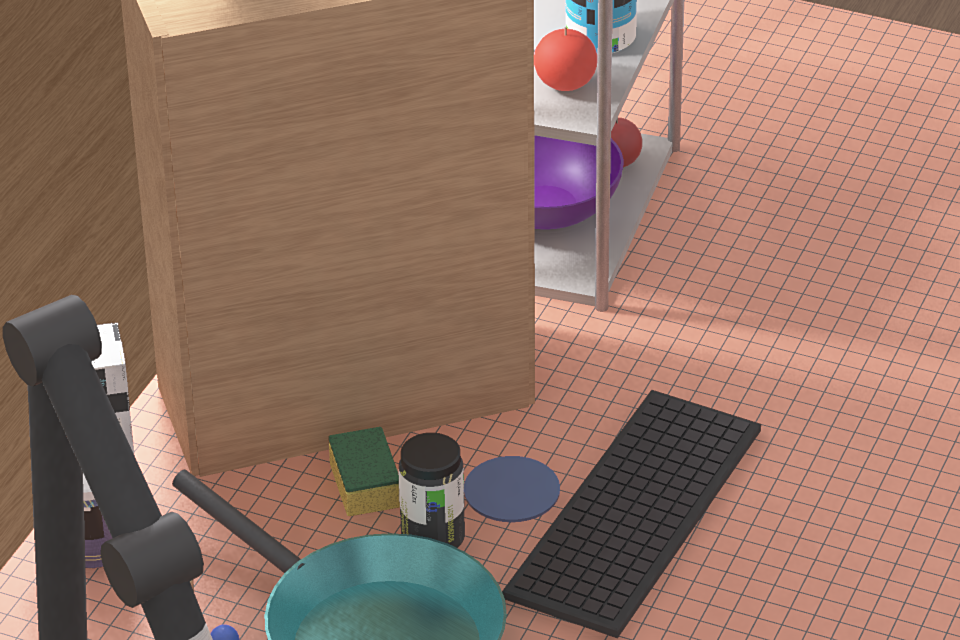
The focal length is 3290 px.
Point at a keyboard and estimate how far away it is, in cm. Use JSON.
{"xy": [632, 513], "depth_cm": 341.4}
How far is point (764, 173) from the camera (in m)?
3.910
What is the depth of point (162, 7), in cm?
319.0
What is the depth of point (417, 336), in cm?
346.8
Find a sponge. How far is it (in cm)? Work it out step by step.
Position in the image: (364, 471)
Endpoints: (334, 476), (395, 465)
Span in pixels = √((395 − 334)² + (476 − 465)²) = 62 px
Physical span ≈ 6.5 cm
Distance from the camera = focal length × physical span ÷ span in pixels = 3290 × 6.5 ÷ 62 = 344.9 cm
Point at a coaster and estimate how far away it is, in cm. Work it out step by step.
Position in the image: (511, 489)
Endpoints: (464, 489), (559, 489)
Span in pixels = 559 − 464 = 95 px
Physical span ≈ 10.0 cm
Distance from the camera = focal length × physical span ÷ span in pixels = 3290 × 10.0 ÷ 95 = 346.3 cm
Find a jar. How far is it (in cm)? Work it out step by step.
Position in the image: (432, 488)
Endpoints: (430, 432), (432, 538)
Span in pixels = √((432 − 430)² + (538 − 432)²) = 106 px
Physical span ≈ 10.9 cm
Distance from the camera = focal length × physical span ÷ span in pixels = 3290 × 10.9 ÷ 106 = 338.3 cm
